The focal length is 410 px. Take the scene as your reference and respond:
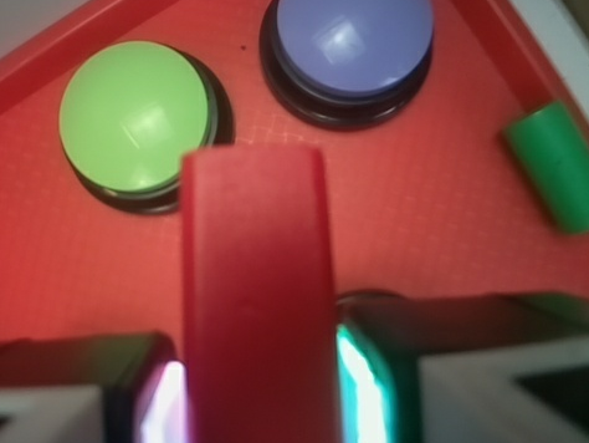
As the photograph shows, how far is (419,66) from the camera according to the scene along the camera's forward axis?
198 millimetres

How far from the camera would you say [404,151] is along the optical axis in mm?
218

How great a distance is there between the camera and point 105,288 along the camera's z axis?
0.21 meters

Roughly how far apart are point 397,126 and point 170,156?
0.12 m

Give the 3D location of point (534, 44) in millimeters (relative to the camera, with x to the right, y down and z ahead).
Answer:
(123, -90, 208)

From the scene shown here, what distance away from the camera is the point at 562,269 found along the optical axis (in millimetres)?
220

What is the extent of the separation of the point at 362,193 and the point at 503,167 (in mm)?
77

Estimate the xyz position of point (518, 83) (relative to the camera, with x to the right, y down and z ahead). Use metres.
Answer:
(0.118, -0.072, 0.217)

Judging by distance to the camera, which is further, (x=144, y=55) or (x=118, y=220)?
(x=118, y=220)

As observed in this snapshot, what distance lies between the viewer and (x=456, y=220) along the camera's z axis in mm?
218

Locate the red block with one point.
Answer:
(257,322)

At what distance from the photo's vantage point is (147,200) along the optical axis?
190 millimetres

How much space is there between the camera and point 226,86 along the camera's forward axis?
0.21 meters

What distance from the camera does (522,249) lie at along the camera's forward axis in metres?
0.22

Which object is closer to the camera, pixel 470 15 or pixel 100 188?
pixel 100 188

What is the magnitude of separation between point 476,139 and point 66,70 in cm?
22.6

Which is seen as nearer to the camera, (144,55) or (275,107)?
(144,55)

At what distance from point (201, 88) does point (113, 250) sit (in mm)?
97
